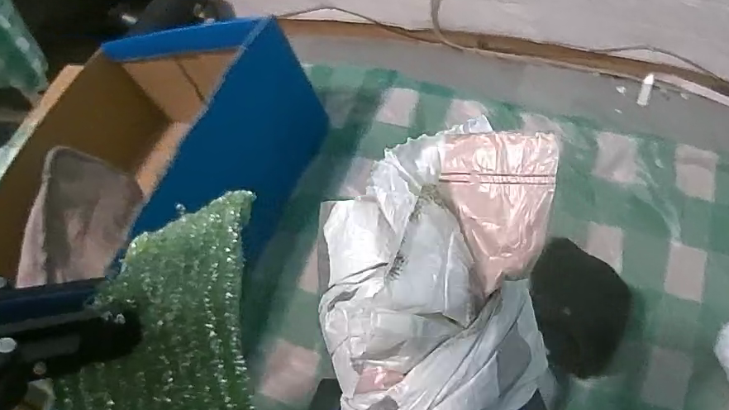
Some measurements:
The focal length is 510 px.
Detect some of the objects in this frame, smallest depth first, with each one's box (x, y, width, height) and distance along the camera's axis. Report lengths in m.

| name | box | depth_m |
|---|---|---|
| black round object | [531, 238, 101, 140] | 0.249 |
| gray cloth | [16, 146, 129, 142] | 0.328 |

